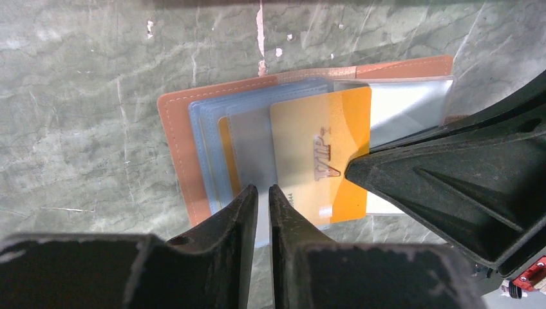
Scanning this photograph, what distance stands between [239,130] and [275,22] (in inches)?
2.12

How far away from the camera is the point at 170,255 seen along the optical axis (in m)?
0.039

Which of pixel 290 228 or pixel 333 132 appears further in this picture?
pixel 333 132

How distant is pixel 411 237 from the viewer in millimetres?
252

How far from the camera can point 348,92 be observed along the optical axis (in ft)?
0.455

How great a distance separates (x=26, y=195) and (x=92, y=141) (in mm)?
40

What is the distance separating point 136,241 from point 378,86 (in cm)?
14.1

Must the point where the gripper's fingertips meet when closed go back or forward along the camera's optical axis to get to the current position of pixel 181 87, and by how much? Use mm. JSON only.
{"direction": "back", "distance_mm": 20}

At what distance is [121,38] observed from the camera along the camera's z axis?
0.372ft

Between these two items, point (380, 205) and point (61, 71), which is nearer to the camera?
point (61, 71)

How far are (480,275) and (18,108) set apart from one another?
1.492 ft

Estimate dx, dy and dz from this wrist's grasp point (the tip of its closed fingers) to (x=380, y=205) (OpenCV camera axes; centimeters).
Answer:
(7.8, 1.5, 3.5)

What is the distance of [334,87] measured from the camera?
14.4 cm

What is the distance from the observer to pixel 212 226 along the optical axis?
88 millimetres

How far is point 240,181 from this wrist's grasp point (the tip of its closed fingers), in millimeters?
12

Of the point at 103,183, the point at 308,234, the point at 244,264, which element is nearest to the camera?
the point at 308,234

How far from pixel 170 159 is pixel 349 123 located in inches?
3.76

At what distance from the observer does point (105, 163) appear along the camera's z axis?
133mm

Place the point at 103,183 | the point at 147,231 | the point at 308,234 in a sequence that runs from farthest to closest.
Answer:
the point at 147,231, the point at 103,183, the point at 308,234

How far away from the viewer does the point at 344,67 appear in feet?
0.502

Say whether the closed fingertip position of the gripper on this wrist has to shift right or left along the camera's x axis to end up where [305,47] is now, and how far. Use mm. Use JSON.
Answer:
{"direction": "right", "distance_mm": 23}

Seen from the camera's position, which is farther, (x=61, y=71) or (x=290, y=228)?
(x=61, y=71)

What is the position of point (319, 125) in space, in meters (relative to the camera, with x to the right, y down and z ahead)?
(0.024, -0.016, 0.145)

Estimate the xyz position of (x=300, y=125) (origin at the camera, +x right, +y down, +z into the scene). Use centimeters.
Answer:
(1.4, -1.6, 14.3)

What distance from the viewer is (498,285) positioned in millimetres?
365

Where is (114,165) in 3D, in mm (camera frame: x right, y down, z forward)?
(-77, 5, 135)

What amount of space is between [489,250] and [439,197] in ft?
0.102
